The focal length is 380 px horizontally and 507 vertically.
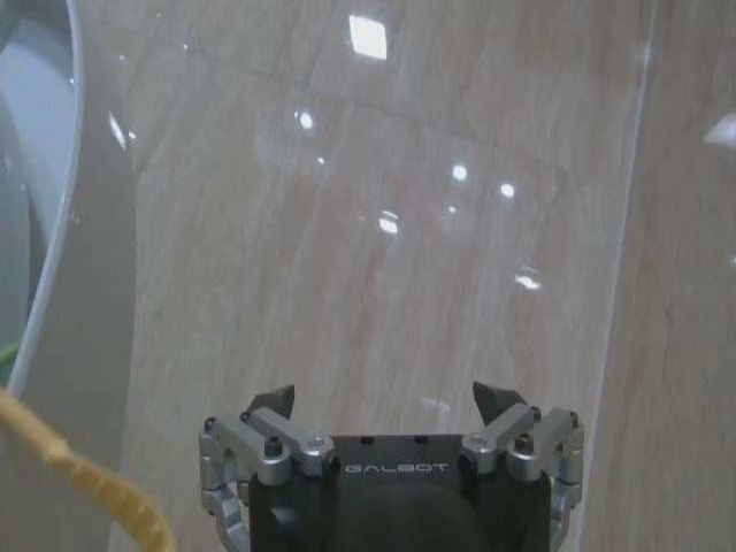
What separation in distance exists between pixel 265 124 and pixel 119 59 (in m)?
0.320

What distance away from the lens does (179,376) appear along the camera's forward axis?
0.541 m

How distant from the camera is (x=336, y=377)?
0.515 metres

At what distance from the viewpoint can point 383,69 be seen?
601 mm

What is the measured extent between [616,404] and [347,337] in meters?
0.333

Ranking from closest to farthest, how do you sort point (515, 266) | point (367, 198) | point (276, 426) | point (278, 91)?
point (276, 426)
point (515, 266)
point (367, 198)
point (278, 91)

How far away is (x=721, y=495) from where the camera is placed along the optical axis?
24.9cm

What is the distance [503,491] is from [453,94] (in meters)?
0.541

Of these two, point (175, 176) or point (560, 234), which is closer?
point (560, 234)

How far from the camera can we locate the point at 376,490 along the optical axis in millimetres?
113

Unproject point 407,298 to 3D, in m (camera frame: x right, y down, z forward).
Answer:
(0.052, 0.019, 0.525)

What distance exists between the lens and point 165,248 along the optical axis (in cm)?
58.9

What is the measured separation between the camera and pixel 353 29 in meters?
0.620

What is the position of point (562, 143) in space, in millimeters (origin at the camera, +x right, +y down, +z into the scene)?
(283, -151, 541)

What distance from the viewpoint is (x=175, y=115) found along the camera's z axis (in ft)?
2.092

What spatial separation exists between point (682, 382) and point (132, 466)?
65.3 centimetres

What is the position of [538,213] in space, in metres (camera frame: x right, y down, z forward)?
(0.239, -0.072, 0.524)

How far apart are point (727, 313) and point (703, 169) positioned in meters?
0.134

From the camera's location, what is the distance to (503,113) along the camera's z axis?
0.563 m

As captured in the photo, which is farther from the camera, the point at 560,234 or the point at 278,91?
the point at 278,91

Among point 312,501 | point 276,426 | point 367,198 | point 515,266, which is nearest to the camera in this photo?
point 312,501

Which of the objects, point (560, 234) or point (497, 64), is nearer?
point (560, 234)

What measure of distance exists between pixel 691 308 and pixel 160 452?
2.088 ft
